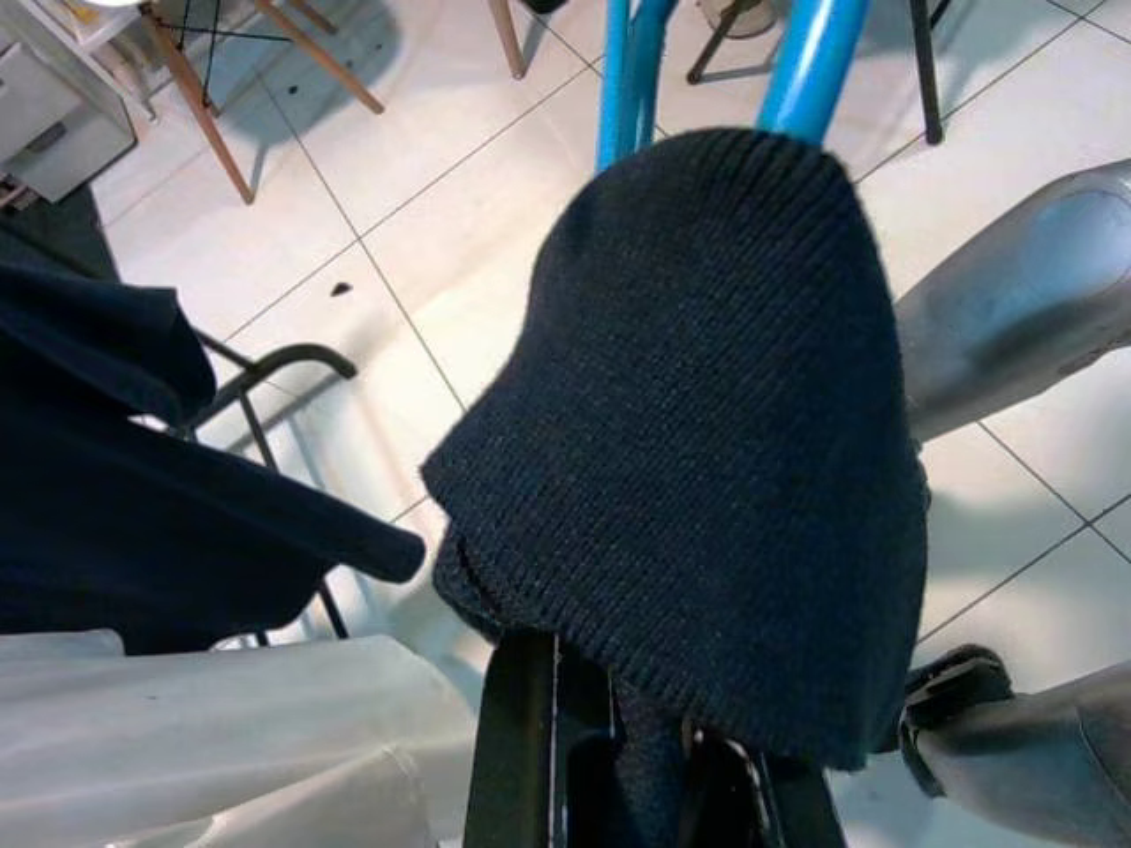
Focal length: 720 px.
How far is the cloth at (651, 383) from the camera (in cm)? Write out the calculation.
Real size ≈ 5.9 cm
Opposite edges: (610, 168), (719, 732)
Size in pixels = √((719 - 610)² + (732 - 168)²) = 574 px
Depth = focal length × real size / size in pixels = 720 × 5.9 / 574 = 7.4 cm
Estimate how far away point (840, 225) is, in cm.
7.0
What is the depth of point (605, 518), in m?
0.07
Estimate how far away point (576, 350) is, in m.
0.08
